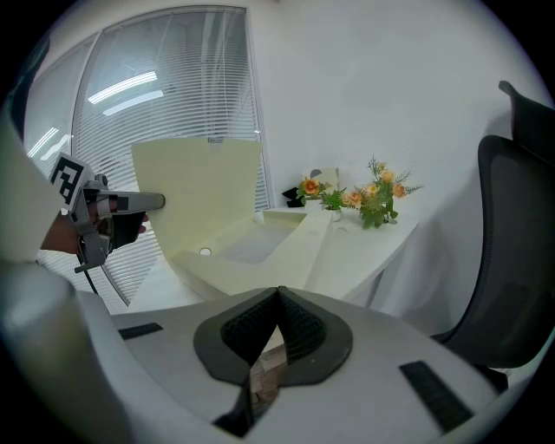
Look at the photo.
For the log: distance between the surface at (392, 159) and the surface at (336, 158)? I need it in centimetres. Tell me briefly.
~25.2 centimetres
Can you tell how much farther the camera is from the surface at (336, 158) than from the surface at (205, 163)? I need it in centimetres. Tell me briefly.
My estimate is 32.8 centimetres.
does the surface at (318, 113) exceed 26 centimetres in distance from the camera
Yes
Camera-to-surface at (297, 119) range? I need it in centimetres. Tell me briefly.
That's 61.6 centimetres.
How much farther away does the surface at (290, 158) sit than the surface at (281, 220)? I need it in centimetres. Tell me briefly.
My estimate is 27.0 centimetres.
What is the distance between the camera and the surface at (392, 159)? I need it in centimetres. Tell me briefly.
I'd say 35.3 centimetres.
